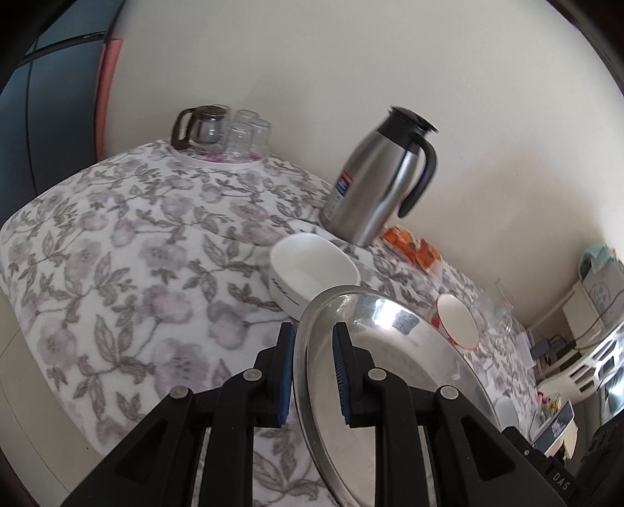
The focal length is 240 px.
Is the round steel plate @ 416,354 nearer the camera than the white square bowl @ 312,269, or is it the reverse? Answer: The round steel plate.
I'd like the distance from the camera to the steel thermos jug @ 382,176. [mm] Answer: 367 mm.
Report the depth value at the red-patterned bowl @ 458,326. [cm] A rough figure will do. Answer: 35 cm.
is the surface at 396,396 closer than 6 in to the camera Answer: Yes.
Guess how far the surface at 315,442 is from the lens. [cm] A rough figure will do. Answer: 7 cm.
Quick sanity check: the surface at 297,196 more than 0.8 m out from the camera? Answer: No.
